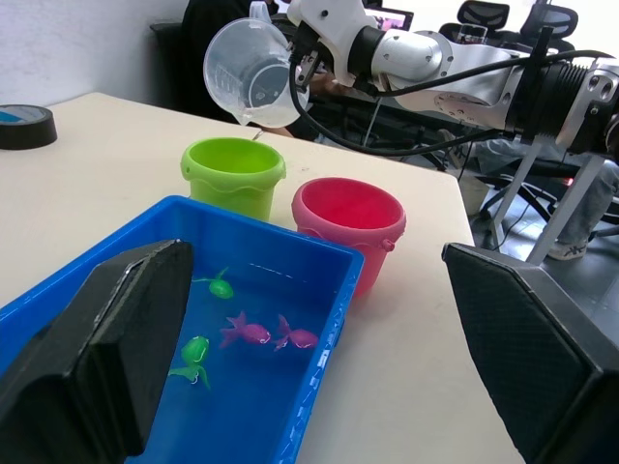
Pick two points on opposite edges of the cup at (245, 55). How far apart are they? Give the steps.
Real size ≈ 10.1 cm
Endpoints: (240, 19), (255, 123)
Size in pixels = √((255 - 240)² + (123 - 19)²) = 105 px
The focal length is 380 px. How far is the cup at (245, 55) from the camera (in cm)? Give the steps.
Depth = focal length · real size / size in pixels = 380 · 10.1 / 105 = 36.6 cm
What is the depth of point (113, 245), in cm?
26.9
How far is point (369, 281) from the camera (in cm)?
36.0
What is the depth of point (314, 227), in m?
0.317
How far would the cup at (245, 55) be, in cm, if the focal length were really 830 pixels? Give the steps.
Depth = focal length · real size / size in pixels = 830 · 10.1 / 105 = 79.8 cm
